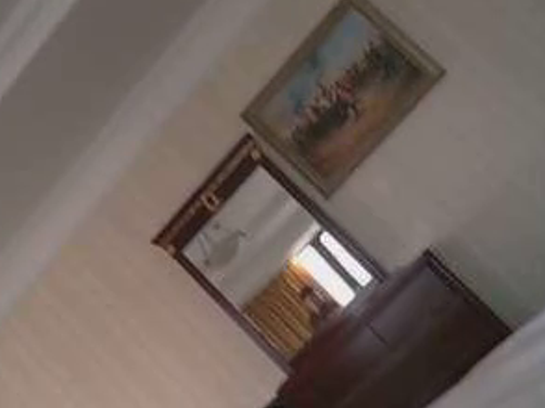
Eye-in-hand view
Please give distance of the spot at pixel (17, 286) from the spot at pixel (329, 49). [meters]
2.08 meters
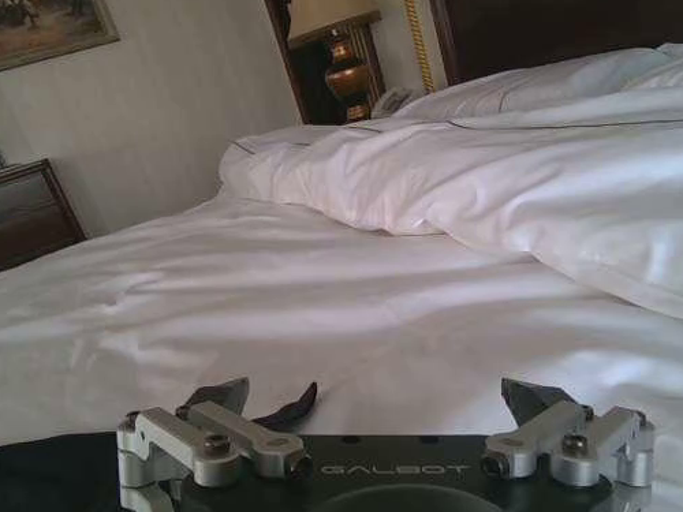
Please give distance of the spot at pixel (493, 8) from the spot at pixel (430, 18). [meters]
0.39 meters
